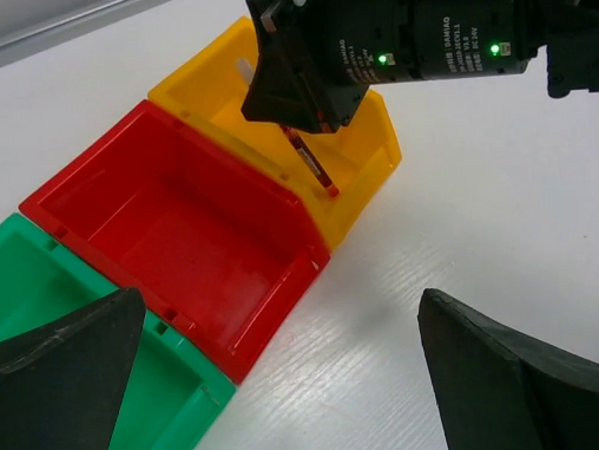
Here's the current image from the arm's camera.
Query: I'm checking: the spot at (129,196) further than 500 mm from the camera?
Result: no
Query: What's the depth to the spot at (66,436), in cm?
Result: about 10.0 cm
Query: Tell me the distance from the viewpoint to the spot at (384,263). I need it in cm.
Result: about 39.3 cm
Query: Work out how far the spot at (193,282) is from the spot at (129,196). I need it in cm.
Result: about 9.2 cm
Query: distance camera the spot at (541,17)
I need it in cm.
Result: about 19.5 cm
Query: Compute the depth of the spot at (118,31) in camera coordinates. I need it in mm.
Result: about 474 mm
